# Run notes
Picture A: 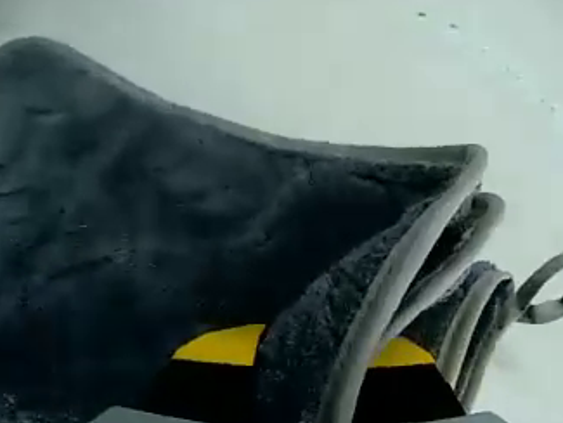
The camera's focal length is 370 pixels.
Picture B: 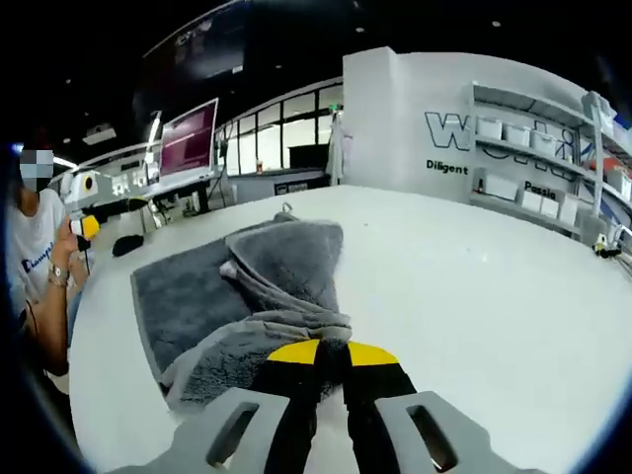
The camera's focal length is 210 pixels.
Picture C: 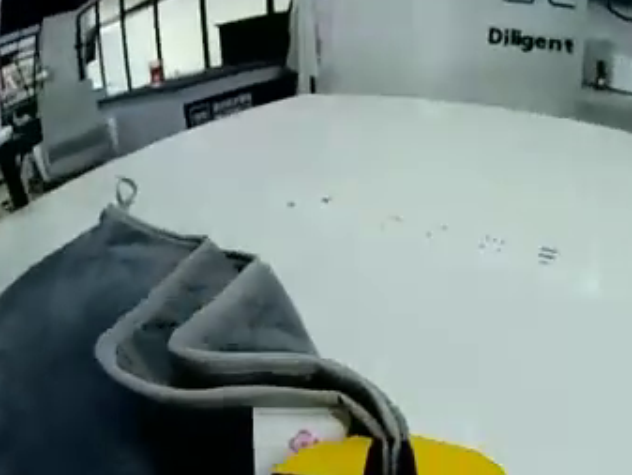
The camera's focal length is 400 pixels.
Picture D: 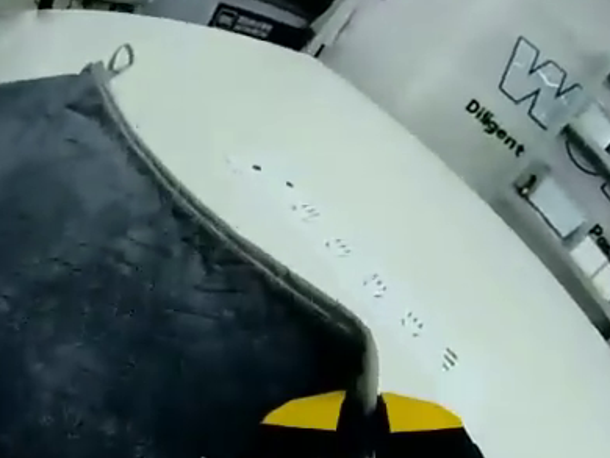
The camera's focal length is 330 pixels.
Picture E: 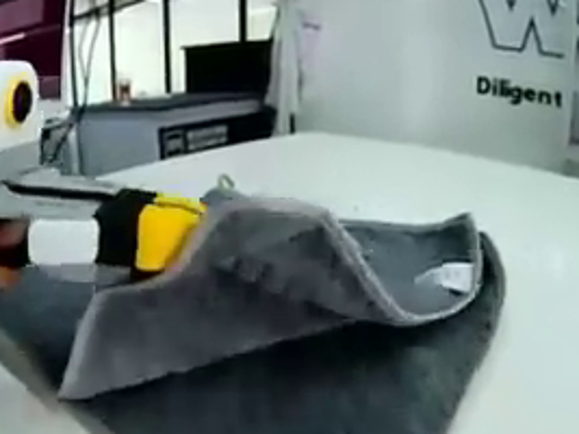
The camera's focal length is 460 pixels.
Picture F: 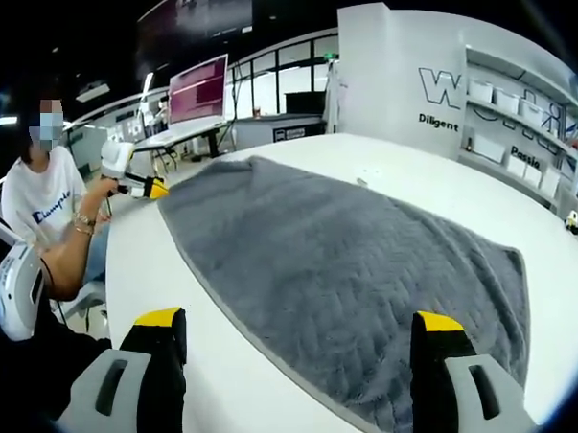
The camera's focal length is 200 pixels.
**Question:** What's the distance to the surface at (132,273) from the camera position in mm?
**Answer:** about 203 millimetres

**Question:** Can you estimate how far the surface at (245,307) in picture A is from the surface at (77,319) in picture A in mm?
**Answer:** about 62 millimetres

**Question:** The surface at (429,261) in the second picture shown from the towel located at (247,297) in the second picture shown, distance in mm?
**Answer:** about 251 millimetres

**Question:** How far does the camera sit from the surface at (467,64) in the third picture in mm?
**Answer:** about 2183 millimetres

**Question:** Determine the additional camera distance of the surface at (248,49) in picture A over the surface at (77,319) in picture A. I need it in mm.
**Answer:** about 111 millimetres

